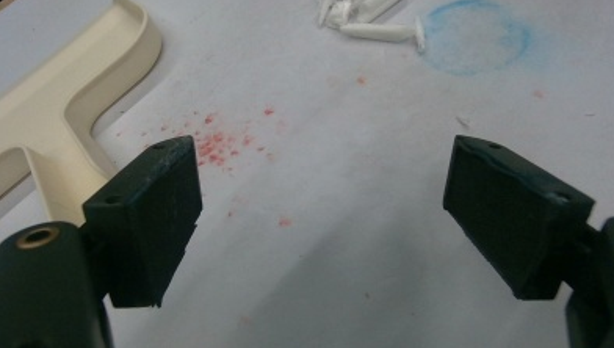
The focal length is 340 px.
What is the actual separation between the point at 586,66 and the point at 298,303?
142 mm

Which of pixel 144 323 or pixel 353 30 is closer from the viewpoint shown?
pixel 144 323

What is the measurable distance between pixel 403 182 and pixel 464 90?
0.163 feet

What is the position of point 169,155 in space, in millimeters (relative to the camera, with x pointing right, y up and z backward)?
(-36, 5, -89)

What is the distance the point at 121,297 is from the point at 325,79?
127 mm

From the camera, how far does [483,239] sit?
8.7 cm

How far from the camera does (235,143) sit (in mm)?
160

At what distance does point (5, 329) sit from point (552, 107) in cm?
16.4

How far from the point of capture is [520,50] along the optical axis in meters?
0.144

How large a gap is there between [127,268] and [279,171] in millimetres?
82

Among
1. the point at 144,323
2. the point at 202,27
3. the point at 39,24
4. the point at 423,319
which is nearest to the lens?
the point at 423,319

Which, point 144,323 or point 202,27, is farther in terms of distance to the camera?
point 202,27

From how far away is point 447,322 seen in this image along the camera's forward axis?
10.3 cm

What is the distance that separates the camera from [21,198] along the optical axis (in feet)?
0.595

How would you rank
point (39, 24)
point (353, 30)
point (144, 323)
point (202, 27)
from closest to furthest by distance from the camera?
1. point (144, 323)
2. point (353, 30)
3. point (202, 27)
4. point (39, 24)

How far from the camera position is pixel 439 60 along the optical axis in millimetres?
153

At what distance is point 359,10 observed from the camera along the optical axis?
18.2 cm

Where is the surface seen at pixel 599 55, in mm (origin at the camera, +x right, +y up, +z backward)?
(114, 46, -133)

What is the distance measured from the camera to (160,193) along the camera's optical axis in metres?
0.079

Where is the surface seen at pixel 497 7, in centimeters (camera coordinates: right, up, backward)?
(8.9, 7.8, -15.9)

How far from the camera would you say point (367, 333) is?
0.107 meters

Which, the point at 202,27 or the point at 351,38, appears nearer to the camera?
the point at 351,38
